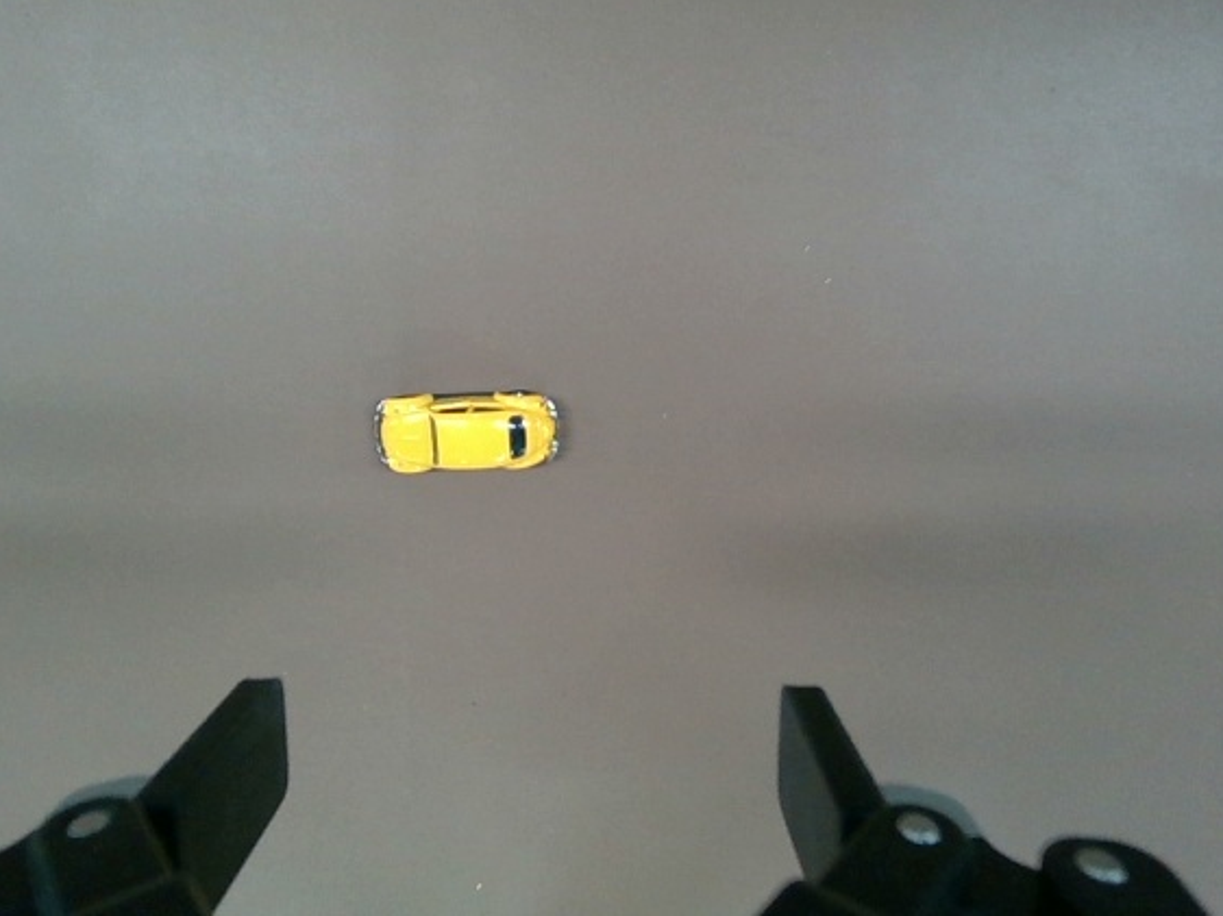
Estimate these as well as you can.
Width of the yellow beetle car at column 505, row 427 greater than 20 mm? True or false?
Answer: true
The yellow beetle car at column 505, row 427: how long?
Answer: 110 mm
